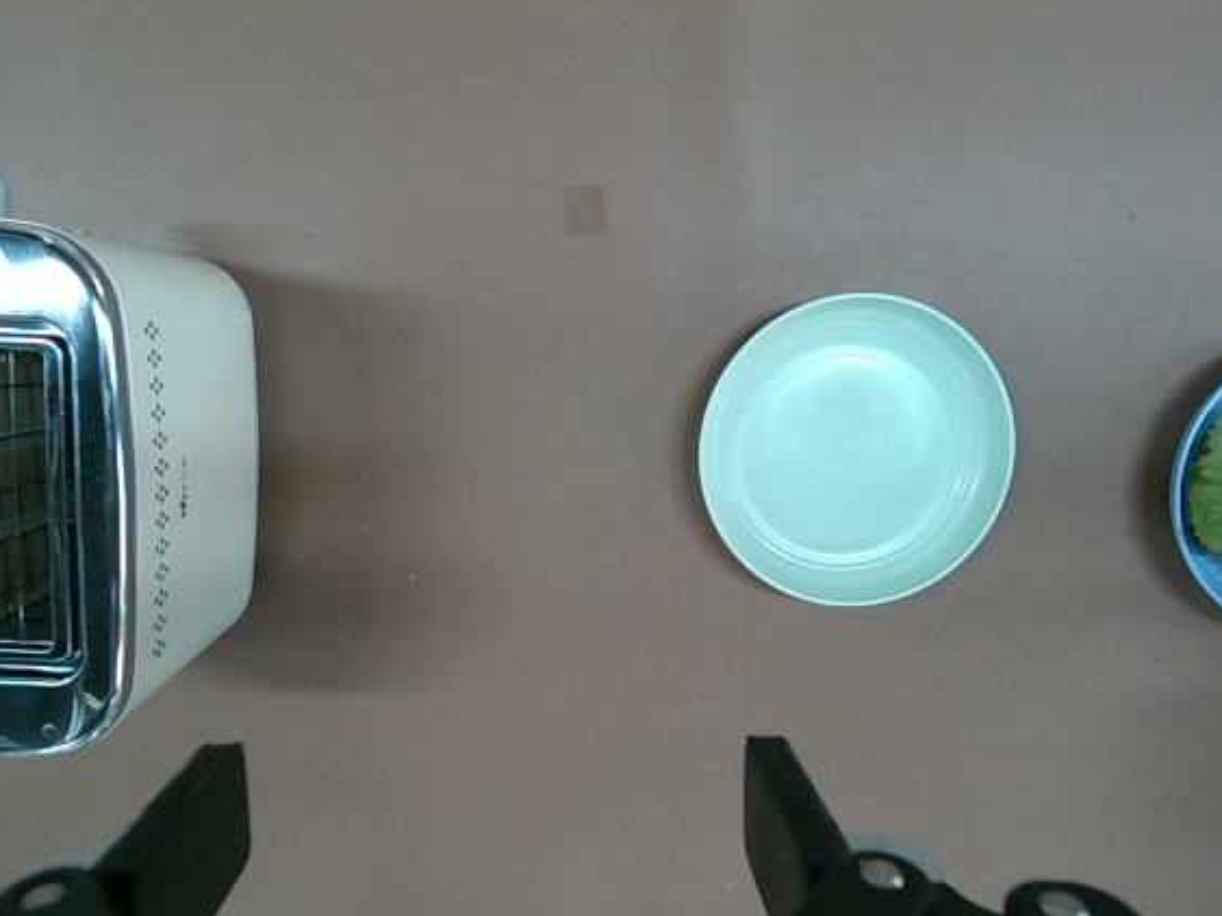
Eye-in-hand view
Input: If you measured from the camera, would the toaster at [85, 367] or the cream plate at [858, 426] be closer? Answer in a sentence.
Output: Between the toaster at [85, 367] and the cream plate at [858, 426], the one closer to the camera is the toaster.
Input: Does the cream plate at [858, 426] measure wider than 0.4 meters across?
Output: Nope.
